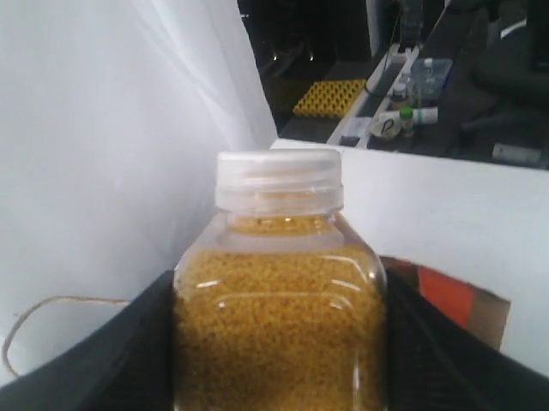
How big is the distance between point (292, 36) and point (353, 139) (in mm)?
1446

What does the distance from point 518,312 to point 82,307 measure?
0.591 meters

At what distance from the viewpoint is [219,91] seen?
811mm

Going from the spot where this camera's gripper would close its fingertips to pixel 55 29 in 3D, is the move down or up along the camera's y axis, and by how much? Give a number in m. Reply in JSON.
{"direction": "up", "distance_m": 0.226}

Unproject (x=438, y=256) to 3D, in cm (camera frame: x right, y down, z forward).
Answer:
(23.6, 10.0, 60.7)

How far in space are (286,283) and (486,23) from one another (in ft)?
9.815

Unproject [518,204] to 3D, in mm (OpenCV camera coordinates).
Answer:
(367, 26, 639)

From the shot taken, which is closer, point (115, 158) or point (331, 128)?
point (115, 158)

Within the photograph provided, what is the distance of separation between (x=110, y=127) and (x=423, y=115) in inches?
72.83

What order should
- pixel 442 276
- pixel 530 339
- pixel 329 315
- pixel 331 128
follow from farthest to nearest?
pixel 331 128
pixel 530 339
pixel 442 276
pixel 329 315

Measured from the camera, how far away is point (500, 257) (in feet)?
1.890

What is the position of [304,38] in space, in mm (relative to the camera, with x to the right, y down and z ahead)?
(249, -1167, 3344)

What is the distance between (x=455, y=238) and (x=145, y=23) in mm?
564

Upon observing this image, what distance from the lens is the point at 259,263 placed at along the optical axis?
97 millimetres

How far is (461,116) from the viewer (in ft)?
7.226

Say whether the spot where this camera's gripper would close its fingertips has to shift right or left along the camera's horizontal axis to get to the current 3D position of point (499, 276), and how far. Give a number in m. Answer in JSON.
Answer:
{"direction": "right", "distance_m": 0.292}

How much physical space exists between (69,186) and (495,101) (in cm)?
220.7

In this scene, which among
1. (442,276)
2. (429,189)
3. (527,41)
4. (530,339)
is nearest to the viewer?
(442,276)

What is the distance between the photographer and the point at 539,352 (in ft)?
1.528

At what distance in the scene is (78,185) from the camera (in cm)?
59.3

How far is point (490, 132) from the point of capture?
6.717 ft

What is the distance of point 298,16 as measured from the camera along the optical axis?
10.645 feet

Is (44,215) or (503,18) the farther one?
(503,18)

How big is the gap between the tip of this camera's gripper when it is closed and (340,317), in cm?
3.2

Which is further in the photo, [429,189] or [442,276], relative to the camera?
[429,189]

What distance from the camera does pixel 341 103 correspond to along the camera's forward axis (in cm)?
263.7

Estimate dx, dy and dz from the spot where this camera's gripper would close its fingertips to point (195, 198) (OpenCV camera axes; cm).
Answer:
(-15.3, -0.9, 69.8)
